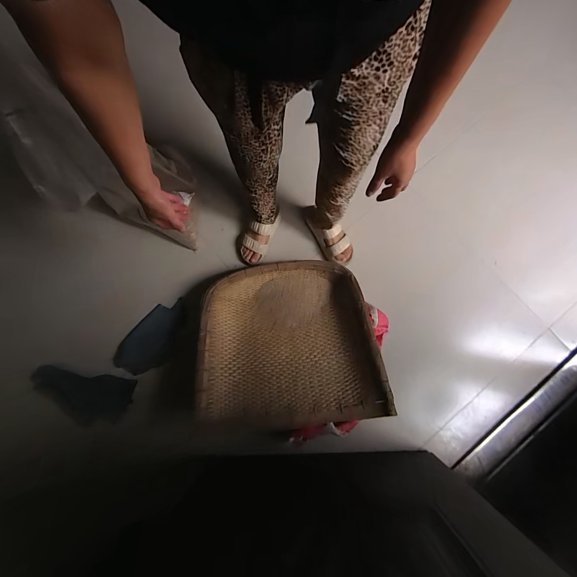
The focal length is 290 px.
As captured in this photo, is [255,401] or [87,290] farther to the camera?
[87,290]

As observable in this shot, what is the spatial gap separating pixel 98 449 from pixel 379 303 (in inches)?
55.24

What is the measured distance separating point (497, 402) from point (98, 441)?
1603 mm

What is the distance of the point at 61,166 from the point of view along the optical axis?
806 millimetres

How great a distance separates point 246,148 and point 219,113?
9.4cm

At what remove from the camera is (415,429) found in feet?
3.687

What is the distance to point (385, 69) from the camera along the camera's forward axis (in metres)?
0.511

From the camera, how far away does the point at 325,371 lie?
3.271 ft

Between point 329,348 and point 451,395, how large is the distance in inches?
21.67

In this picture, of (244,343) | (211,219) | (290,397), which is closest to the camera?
(290,397)

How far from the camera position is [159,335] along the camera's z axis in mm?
1153

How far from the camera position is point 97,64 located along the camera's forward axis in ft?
1.055

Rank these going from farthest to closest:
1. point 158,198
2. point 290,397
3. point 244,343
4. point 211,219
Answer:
point 211,219, point 244,343, point 290,397, point 158,198

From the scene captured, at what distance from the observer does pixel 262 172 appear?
0.769 meters

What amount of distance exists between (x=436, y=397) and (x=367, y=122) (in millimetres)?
1049

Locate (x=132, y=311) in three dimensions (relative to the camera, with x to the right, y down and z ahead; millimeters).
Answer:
(-615, 91, 1154)

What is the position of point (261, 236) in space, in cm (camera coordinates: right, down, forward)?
(-10.5, -20.2, 114.0)

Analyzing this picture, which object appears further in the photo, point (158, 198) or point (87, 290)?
point (87, 290)

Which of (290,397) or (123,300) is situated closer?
(290,397)

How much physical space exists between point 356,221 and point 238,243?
61.9 centimetres

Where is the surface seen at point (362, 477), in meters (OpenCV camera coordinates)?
(0.216, 0.552, 0.853)

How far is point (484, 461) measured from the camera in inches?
41.90

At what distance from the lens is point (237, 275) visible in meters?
1.093
